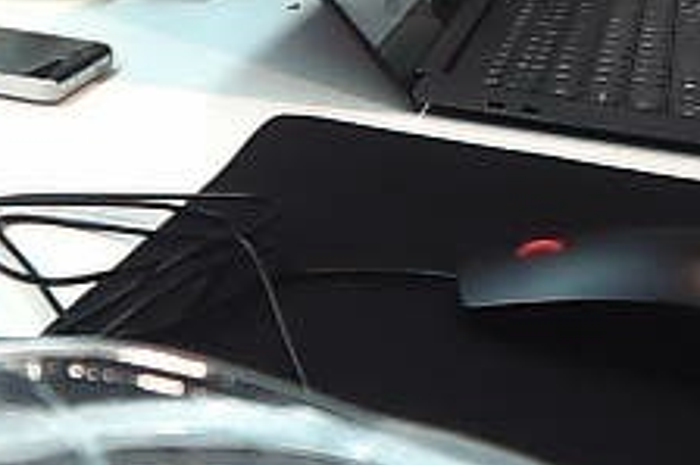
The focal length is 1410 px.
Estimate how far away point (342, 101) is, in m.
0.652
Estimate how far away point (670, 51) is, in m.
0.733
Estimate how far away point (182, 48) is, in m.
0.719
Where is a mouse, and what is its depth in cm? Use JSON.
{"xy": [689, 301], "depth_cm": 40.6}
